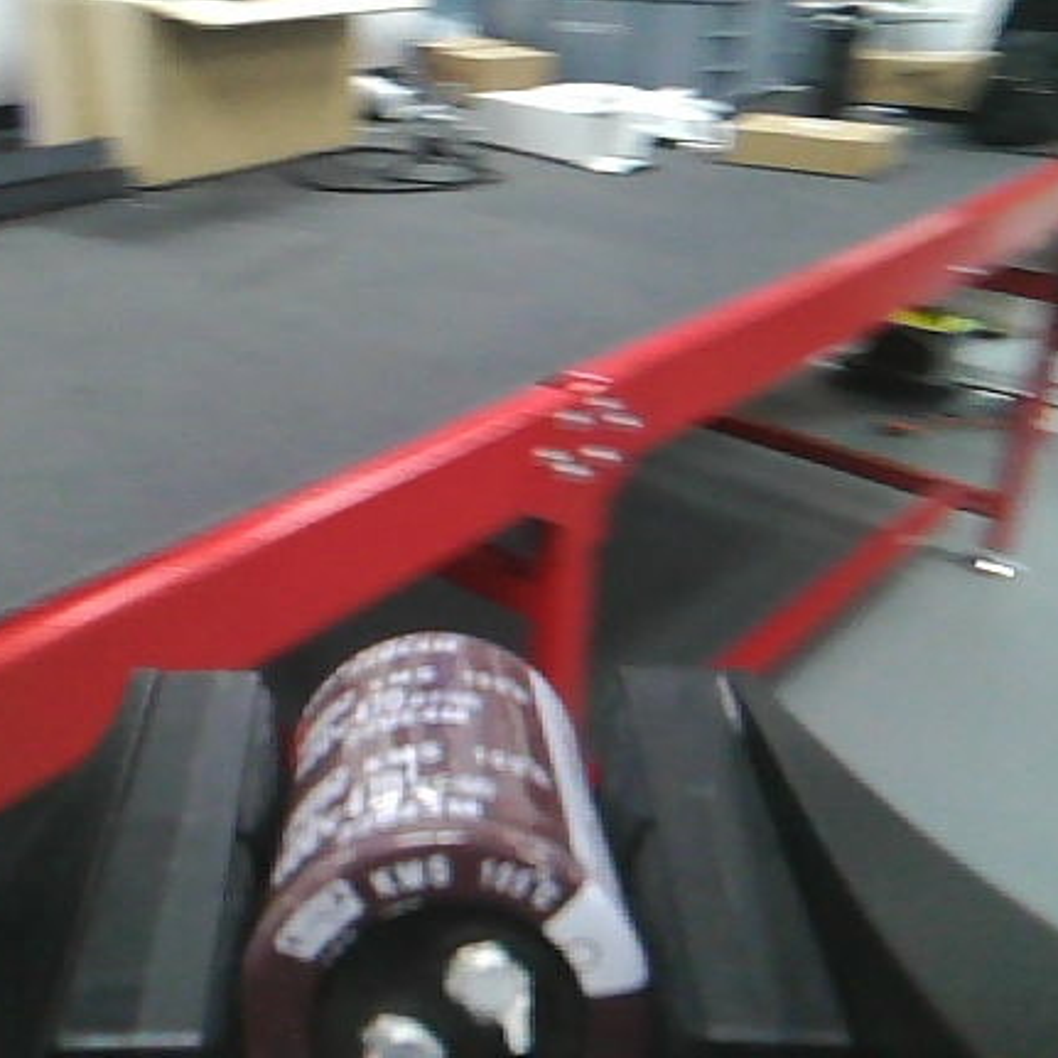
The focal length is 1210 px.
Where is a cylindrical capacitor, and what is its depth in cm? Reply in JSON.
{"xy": [445, 909], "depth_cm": 8.2}
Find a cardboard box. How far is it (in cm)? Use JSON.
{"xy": [784, 143], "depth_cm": 183.7}
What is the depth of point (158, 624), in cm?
71.9
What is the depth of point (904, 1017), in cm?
6.8
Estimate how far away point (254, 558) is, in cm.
77.8
